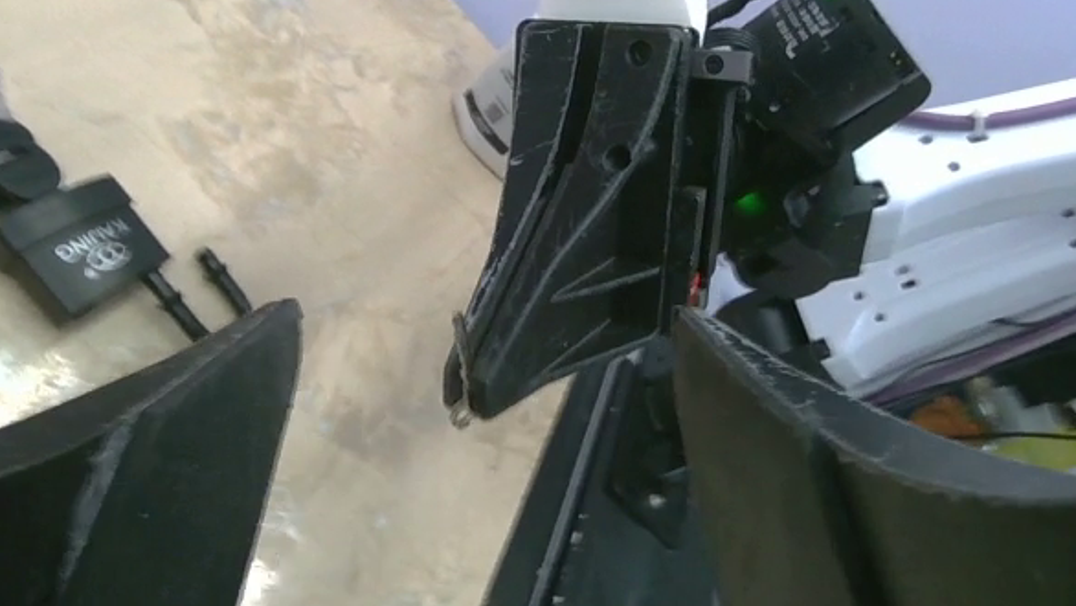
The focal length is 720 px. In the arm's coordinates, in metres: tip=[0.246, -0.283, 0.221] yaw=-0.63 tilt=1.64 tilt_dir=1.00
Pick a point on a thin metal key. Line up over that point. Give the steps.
Thin metal key: pixel (461, 346)
Where the gripper would land: (107, 596)
Offset right in the picture ≈ 0.017 m
Offset up in the picture ≈ 0.020 m
Picture right, in the arm's axes = (cos(yaw), sin(yaw)) = (cos(-0.63), sin(-0.63)) = (0.808, -0.589)
Picture up, in the arm's axes = (-sin(yaw), cos(yaw)) = (0.589, 0.808)
Move = offset right · picture right + offset up · picture up = 0.017 · (0.808, -0.589) + 0.020 · (0.589, 0.808) = (0.026, 0.006) m
Goal = tip + move = (0.246, -0.283) + (0.026, 0.006) = (0.272, -0.277) m
Length of the move = √(0.026² + 0.006²) = 0.027 m
Already lined up (within 0.02 m)? 0.027 ≥ 0.02, so no
